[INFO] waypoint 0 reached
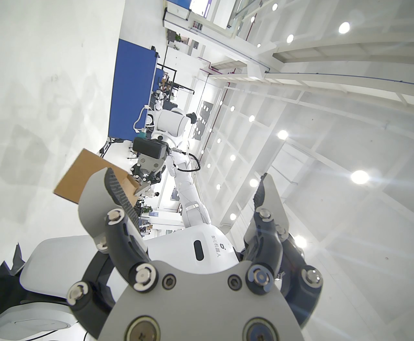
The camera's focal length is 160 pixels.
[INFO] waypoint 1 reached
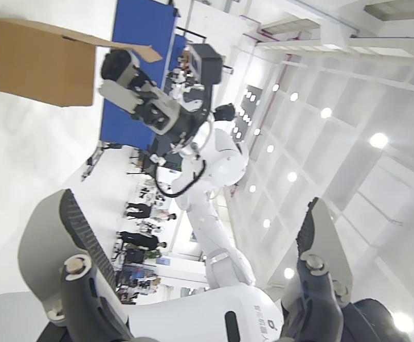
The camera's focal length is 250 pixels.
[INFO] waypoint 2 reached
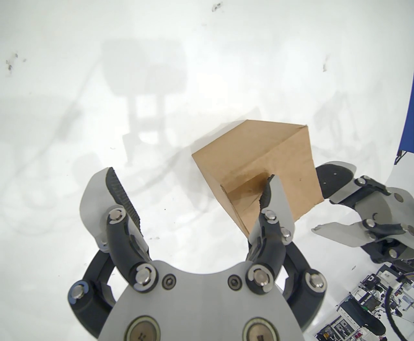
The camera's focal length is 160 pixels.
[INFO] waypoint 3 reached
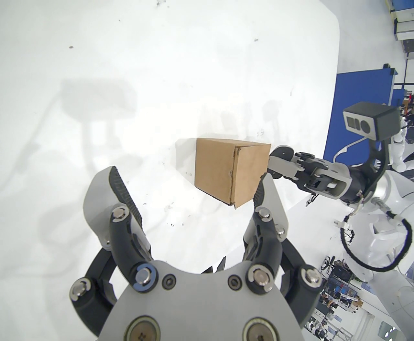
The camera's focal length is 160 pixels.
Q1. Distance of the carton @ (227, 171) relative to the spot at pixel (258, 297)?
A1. 15cm

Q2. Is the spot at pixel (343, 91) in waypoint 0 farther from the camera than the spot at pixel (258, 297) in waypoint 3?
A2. yes

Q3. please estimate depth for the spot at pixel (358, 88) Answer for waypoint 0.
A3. 297cm

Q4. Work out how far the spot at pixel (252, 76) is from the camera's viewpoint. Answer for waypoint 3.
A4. 28cm

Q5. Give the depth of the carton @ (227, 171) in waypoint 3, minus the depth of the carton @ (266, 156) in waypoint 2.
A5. 8cm

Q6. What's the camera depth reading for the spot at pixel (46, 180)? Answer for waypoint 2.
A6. 14cm

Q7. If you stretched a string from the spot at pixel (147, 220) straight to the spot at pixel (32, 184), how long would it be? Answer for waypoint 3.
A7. 14cm

